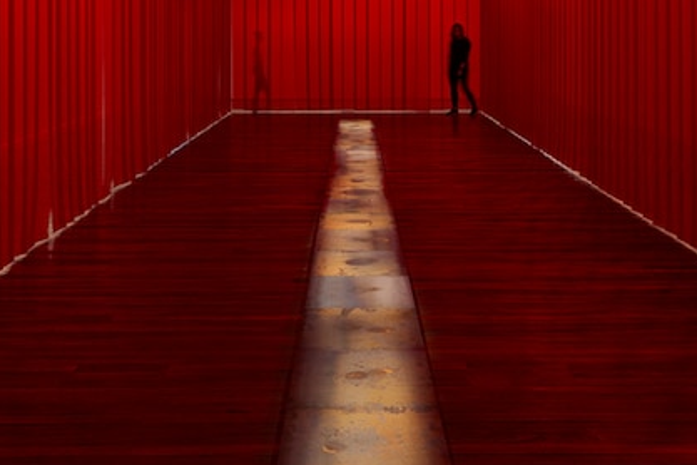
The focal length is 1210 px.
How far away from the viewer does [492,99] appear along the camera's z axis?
17.6 m

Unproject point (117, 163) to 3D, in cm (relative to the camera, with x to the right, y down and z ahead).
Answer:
(-185, -56, 969)

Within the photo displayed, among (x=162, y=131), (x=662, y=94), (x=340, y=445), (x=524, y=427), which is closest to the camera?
(x=340, y=445)

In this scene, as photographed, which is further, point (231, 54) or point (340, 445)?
point (231, 54)

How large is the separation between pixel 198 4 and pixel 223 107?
336 cm

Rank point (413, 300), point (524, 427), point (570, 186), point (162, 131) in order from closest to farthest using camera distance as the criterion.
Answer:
point (524, 427) < point (413, 300) < point (570, 186) < point (162, 131)

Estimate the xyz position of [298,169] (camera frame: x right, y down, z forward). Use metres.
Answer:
(-0.46, -0.58, 11.05)

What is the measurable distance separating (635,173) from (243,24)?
454 inches

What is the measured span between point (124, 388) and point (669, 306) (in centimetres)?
253

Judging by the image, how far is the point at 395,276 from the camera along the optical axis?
5057 mm

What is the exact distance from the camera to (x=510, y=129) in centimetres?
1551

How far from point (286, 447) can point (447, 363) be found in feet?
4.88

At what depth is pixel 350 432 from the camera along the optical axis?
313 cm

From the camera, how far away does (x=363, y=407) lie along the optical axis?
10.9 feet

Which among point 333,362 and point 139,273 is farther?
point 139,273

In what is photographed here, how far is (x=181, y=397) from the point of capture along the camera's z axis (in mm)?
4025

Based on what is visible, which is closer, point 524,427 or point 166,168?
point 524,427

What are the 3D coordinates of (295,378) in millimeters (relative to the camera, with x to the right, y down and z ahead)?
(-159, 434, 3611)

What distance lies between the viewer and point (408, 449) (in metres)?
3.01

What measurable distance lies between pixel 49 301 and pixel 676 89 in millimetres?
3952

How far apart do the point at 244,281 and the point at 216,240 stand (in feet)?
4.25

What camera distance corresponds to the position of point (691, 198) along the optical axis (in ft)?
22.9

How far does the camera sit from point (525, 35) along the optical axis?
45.2ft
